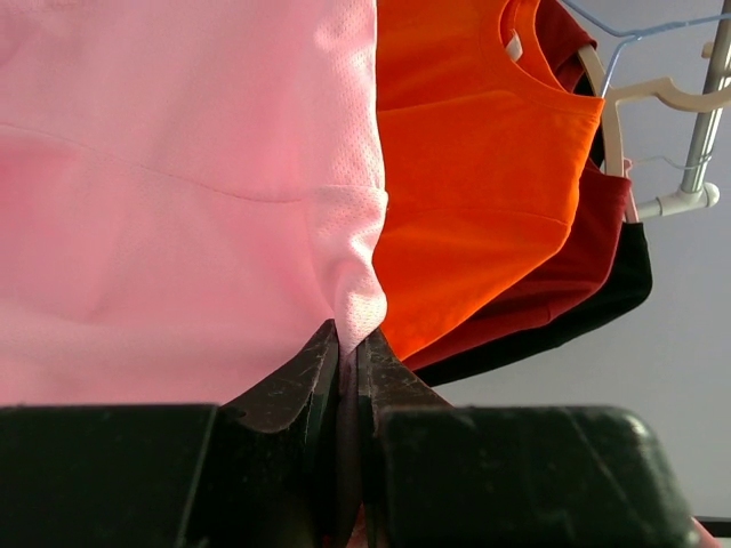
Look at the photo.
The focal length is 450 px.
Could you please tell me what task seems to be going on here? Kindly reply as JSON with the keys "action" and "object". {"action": "gripping", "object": "pink fabric"}
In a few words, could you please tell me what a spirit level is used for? Checking whether a surface is level or plumb
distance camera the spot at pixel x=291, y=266 About 16.4 centimeters
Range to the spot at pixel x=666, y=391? About 62.0 centimeters
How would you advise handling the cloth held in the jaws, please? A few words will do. Grip gently; avoid snagging or stretching it
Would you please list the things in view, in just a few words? Pink fabric, hanging shirts, hangers, metal rod, dark gripper jaws
